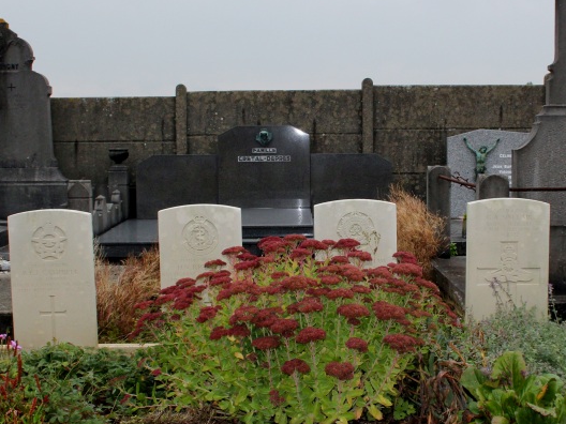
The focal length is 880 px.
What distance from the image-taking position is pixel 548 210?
5719 millimetres

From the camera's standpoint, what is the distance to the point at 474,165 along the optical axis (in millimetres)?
13232

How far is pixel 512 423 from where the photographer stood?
152 inches

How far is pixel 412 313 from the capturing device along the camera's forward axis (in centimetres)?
447

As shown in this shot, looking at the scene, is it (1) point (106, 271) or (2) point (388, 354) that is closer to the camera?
(2) point (388, 354)

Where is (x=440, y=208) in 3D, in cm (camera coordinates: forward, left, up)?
(1037, -187, 4)

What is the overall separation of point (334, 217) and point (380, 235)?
338 millimetres

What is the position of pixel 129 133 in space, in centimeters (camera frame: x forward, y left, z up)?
(1462, 249, 128)

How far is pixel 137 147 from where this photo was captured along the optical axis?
14601 mm

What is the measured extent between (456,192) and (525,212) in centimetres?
716

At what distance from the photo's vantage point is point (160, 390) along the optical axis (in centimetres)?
487

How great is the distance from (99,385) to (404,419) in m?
1.65

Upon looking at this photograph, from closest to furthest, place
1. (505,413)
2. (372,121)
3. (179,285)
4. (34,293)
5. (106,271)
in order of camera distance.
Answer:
(505,413) → (179,285) → (34,293) → (106,271) → (372,121)

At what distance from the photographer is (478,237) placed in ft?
18.9

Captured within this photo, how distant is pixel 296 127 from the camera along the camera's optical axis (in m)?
13.7

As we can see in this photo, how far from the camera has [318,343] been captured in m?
4.17

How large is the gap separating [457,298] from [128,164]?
8.70m

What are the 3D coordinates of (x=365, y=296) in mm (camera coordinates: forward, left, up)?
(4538, -425, -436)

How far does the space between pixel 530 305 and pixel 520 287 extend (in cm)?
15

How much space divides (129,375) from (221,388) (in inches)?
32.4

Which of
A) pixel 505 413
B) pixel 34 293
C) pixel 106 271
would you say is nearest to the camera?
pixel 505 413

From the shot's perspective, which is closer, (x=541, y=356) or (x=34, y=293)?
(x=541, y=356)

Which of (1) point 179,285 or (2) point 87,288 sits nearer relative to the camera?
(1) point 179,285
